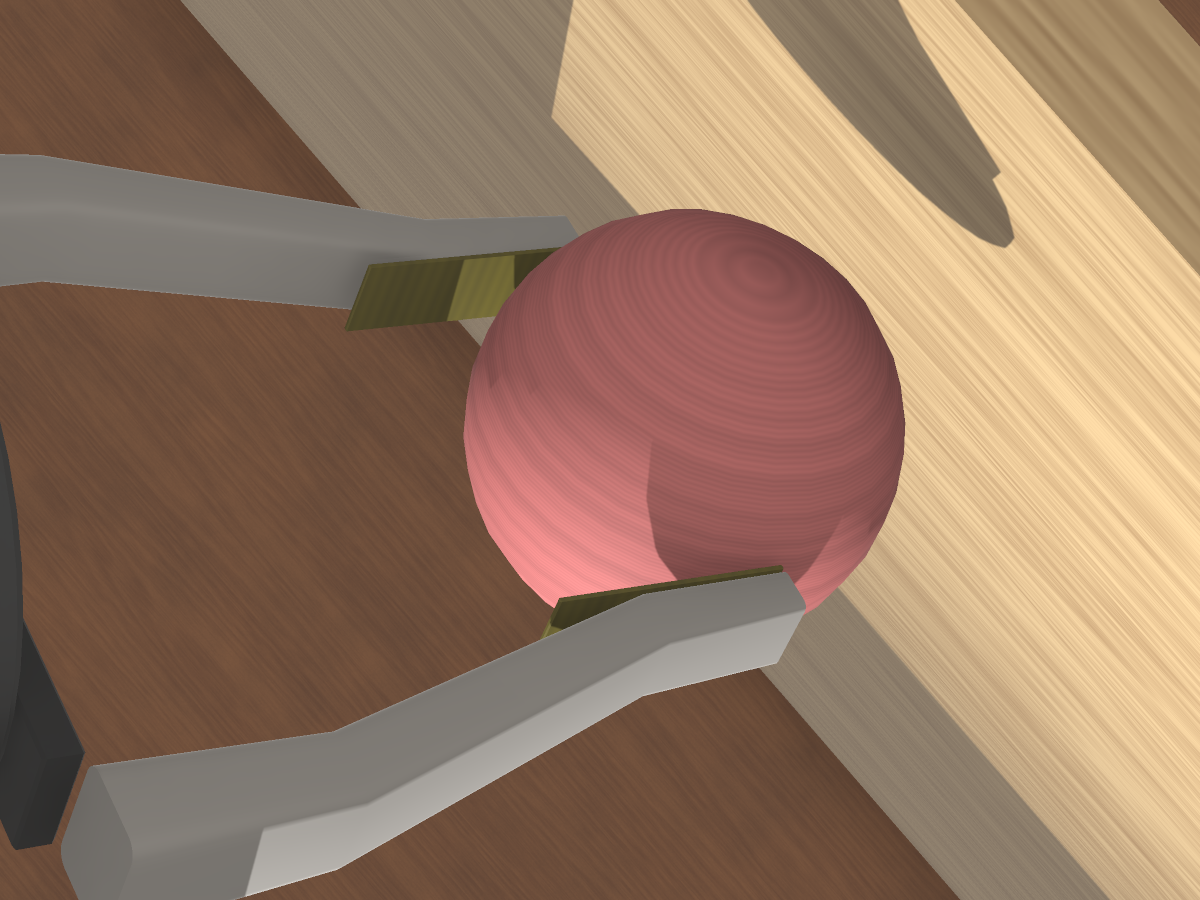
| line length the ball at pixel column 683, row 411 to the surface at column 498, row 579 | 121 cm |
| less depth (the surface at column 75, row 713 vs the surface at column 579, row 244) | the surface at column 579, row 244 |
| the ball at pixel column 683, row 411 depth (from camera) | 53 cm |
